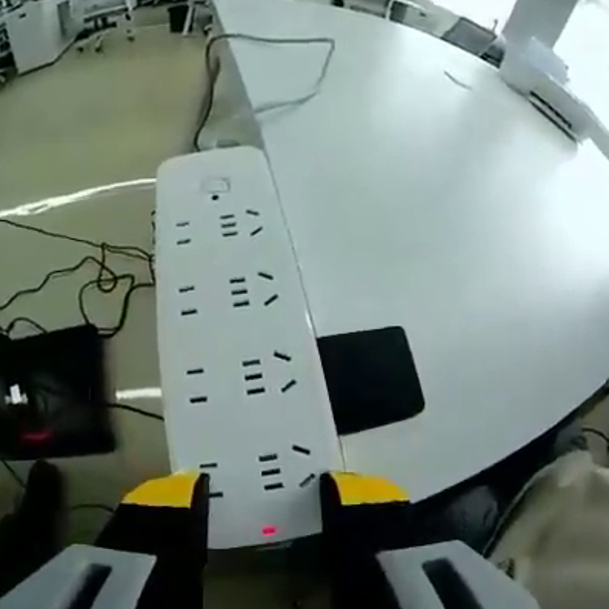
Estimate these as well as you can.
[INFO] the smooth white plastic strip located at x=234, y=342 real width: 7.2 centimetres
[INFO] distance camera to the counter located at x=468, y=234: 21.4 centimetres
